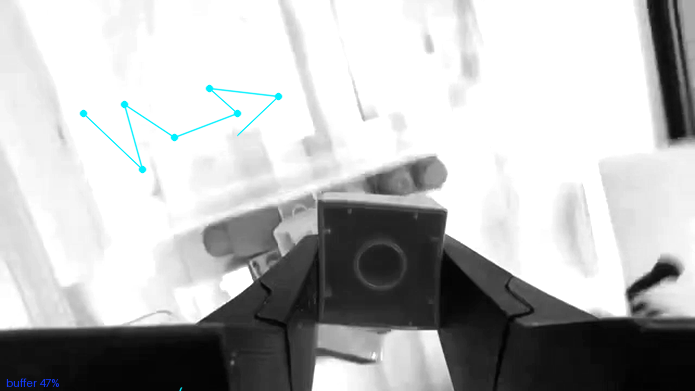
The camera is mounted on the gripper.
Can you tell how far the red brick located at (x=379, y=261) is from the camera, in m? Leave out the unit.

0.084

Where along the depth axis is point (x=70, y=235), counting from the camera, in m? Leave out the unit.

0.266

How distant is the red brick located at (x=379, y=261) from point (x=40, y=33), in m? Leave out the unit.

0.313

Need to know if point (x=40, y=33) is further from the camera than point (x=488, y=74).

Nope

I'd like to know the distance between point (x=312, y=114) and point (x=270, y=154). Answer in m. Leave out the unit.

0.050

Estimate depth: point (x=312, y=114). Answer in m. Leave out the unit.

0.307

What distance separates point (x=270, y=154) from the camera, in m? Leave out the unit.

0.300

